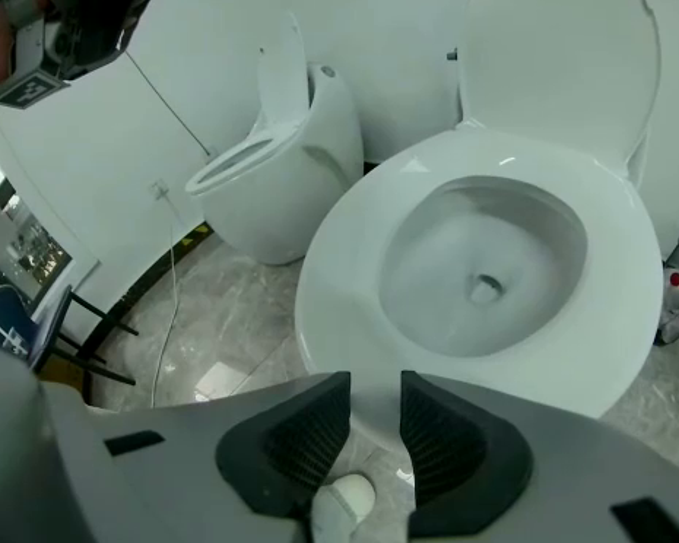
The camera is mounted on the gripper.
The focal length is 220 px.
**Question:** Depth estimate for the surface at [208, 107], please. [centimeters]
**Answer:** I'd estimate 96.2cm.

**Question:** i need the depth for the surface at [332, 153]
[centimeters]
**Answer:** 65.7cm or so.

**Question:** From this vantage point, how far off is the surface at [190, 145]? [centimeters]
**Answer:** 101.1cm from the camera.

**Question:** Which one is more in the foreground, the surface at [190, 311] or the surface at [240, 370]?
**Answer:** The surface at [240, 370] is closer to the camera.

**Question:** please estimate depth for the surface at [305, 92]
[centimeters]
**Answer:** Somewhere near 55.6cm.

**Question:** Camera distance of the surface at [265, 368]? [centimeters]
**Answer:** It's roughly 64.0cm from the lens.

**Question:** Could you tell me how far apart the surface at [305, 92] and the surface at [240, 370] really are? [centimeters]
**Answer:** approx 87.8cm

